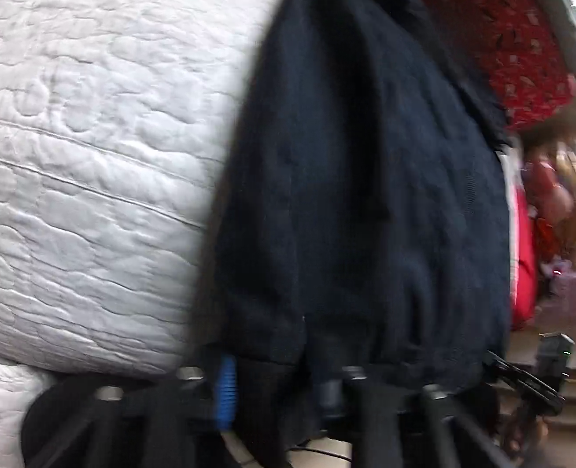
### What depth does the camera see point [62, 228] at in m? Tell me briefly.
Estimated at 0.104 m.

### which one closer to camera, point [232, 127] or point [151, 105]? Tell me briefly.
Point [151, 105] is nearer.

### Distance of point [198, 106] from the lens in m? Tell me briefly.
Maybe 0.135 m.

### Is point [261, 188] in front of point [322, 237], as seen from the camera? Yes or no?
yes

